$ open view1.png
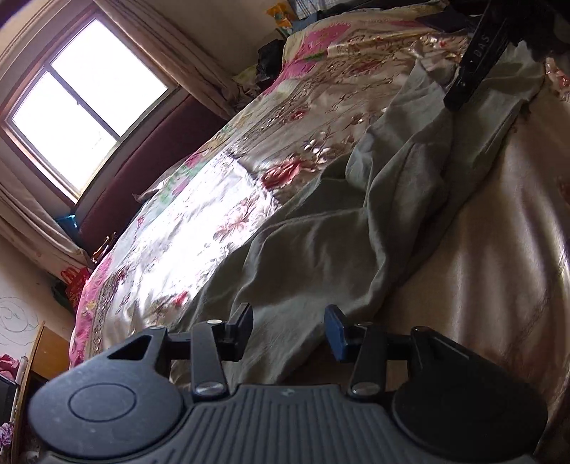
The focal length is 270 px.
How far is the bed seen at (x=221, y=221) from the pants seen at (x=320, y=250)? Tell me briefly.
That's roughly 13.0 inches.
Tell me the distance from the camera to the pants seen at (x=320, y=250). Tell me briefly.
Close to 8.7 inches.
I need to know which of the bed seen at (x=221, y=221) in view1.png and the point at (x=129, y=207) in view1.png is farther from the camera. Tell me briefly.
It would be the point at (x=129, y=207) in view1.png.
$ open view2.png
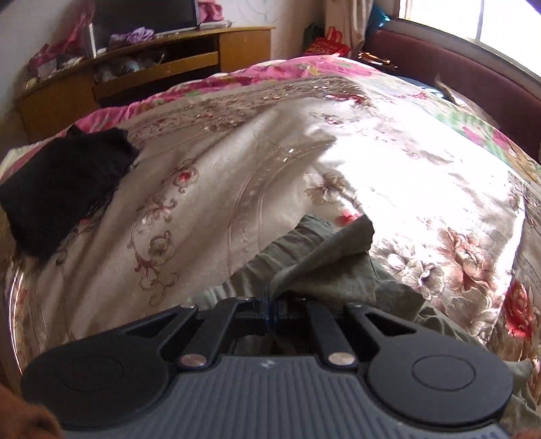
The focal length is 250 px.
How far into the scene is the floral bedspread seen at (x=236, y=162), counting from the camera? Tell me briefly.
Somewhere near 13.6 inches.
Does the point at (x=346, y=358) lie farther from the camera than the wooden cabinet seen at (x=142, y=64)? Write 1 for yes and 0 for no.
0
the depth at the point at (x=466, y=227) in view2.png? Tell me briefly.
It's about 11.2 inches away.
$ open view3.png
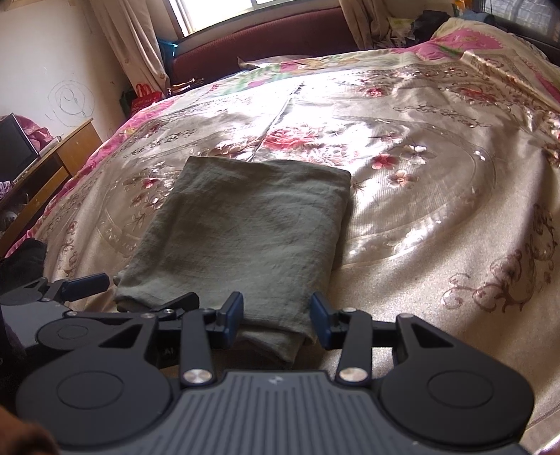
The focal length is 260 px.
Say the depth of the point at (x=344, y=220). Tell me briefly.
11.0 inches or so.
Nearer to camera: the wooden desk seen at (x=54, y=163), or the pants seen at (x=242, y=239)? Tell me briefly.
The pants, it seems.
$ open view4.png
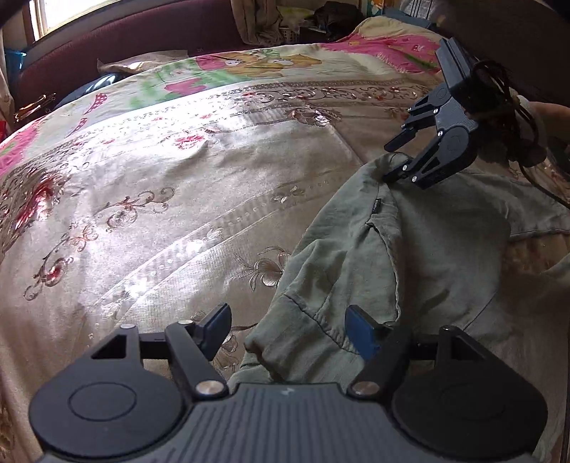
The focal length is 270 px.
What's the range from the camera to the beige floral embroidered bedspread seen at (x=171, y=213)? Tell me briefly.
Estimated at 10.8 inches.
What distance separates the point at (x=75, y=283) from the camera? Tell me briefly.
Around 7.8 inches.
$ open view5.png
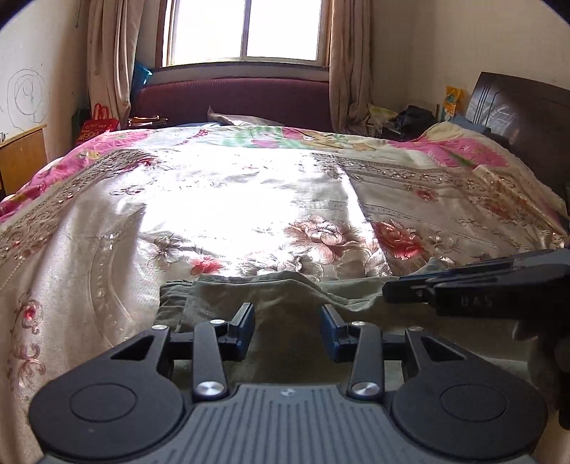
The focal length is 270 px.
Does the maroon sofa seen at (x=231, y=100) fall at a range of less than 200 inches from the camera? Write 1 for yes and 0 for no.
1
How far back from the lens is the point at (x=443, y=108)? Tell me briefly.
57.6 inches.
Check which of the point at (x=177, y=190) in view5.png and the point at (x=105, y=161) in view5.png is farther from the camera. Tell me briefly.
The point at (x=105, y=161) in view5.png.
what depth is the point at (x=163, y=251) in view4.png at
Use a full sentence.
The camera is 9.5 inches from the point at (x=163, y=251) in view4.png.
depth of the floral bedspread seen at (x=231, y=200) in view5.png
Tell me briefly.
Roughly 17.1 inches.
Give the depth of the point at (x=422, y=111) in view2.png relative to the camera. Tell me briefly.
Close to 23.5 inches.
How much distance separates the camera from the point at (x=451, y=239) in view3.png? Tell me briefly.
It's roughly 8.5 inches from the lens.
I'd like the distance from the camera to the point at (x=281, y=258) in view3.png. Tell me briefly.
Roughly 8.3 inches from the viewpoint.
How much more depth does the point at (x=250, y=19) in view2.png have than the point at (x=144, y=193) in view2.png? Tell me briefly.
The point at (x=250, y=19) in view2.png is farther by 46.5 inches.
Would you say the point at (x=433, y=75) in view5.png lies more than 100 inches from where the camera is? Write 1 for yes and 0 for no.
0
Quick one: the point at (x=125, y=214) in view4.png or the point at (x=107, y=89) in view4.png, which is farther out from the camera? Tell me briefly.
the point at (x=107, y=89) in view4.png
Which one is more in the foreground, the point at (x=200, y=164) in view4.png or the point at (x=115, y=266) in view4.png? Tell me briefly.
The point at (x=115, y=266) in view4.png sits closer.
